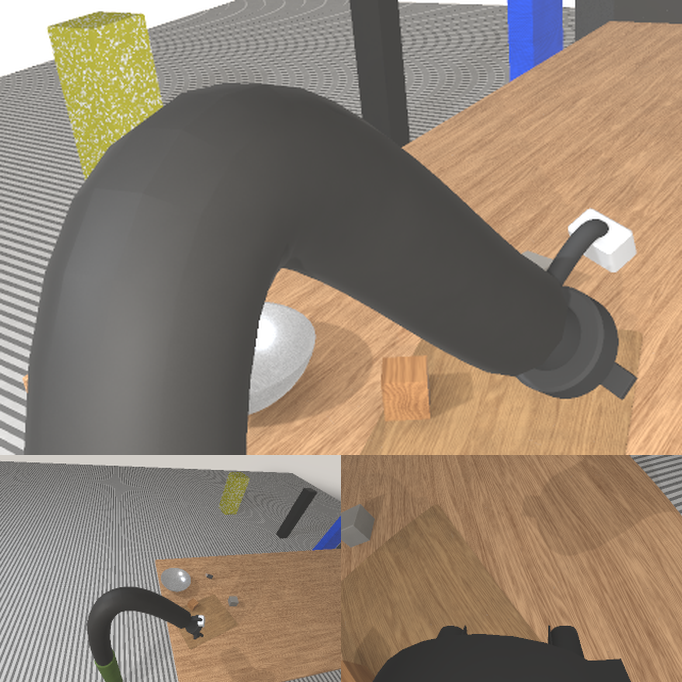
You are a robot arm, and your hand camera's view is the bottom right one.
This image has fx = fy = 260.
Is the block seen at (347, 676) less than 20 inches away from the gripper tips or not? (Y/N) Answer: Y
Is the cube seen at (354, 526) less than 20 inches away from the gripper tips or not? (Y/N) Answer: Y
